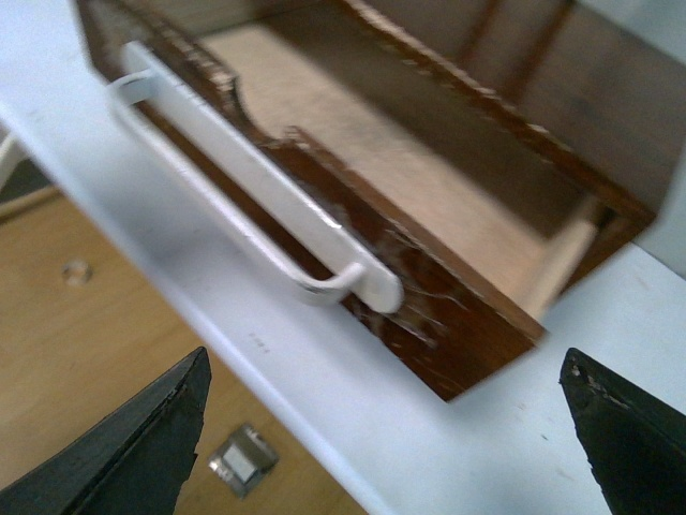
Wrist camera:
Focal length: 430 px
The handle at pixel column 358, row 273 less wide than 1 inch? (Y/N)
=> N
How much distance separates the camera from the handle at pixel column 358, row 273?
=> 7.8 inches
